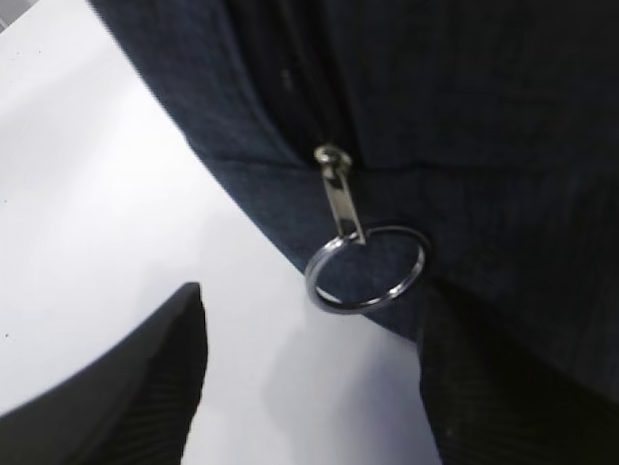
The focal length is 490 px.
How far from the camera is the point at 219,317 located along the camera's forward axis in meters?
0.189

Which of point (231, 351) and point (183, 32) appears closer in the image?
point (183, 32)

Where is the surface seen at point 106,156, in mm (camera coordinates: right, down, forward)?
(-115, -43, 281)

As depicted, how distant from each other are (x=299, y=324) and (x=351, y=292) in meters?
0.041

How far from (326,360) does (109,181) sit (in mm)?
167

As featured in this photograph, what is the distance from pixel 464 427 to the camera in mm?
89

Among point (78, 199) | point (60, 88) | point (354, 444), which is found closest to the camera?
point (354, 444)

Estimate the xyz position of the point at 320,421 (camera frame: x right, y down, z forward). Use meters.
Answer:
(0.003, 0.057, 0.153)

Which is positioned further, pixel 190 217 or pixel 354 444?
pixel 190 217

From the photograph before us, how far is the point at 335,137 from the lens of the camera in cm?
7.9

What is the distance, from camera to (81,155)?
0.292 meters

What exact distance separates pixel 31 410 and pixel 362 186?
0.207ft

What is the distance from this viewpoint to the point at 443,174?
0.082 m

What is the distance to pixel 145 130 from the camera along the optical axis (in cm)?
28.0

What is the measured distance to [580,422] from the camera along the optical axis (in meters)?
0.066

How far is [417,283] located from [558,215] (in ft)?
0.134

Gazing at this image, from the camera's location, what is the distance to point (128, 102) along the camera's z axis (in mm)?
305

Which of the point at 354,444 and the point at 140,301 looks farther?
the point at 140,301

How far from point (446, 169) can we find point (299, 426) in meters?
0.105

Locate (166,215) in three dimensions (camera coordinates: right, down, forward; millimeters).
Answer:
(-67, -8, 232)

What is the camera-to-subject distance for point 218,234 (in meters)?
0.213

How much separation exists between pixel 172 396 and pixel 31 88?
1.194ft

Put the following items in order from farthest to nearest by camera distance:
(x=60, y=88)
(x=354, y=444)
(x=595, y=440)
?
(x=60, y=88), (x=354, y=444), (x=595, y=440)
